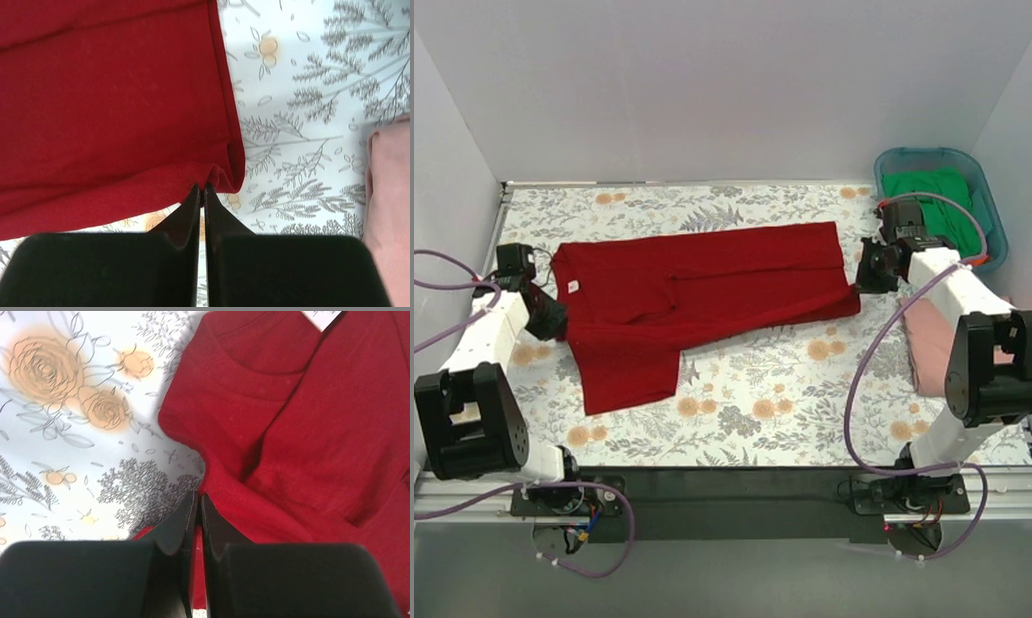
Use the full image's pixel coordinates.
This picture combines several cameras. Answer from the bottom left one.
Query: How far back from the lens is the spot at (228, 482)?
(1) 40.9 centimetres
(2) 9.1 centimetres
(3) 86.5 centimetres
(4) 19.3 centimetres
Result: 4
Query: quick check: the red shirt seen at (301, 439) or the spot at (59, 423) closer to cam?
(1) the spot at (59, 423)
(2) the red shirt seen at (301, 439)
Result: 1
Query: Depth of the spot at (324, 371) from the viewer?
(1) 12.8 centimetres
(2) 8.4 centimetres
(3) 19.7 centimetres
(4) 5.5 centimetres
Result: 3
Query: Need the camera-distance difference: the spot at (391, 391) minus the spot at (189, 433).
(1) 3.0 centimetres
(2) 1.7 centimetres
Result: 1
Query: The spot at (228, 482) to the red shirt seen at (301, 439), how far?
(1) 8.3 centimetres
(2) 16.6 centimetres
Result: 1
Query: How far is the spot at (59, 423) located from the spot at (377, 423)?
(1) 49.3 centimetres
(2) 15.0 centimetres
(3) 27.2 centimetres
Result: 3
Query: What is the depth value of the spot at (377, 423)?
(1) 13.5 centimetres
(2) 23.5 centimetres
Result: 2
Query: 26 centimetres — is the spot at (230, 473) closer than that to the camera?
(1) Yes
(2) No
Result: 1
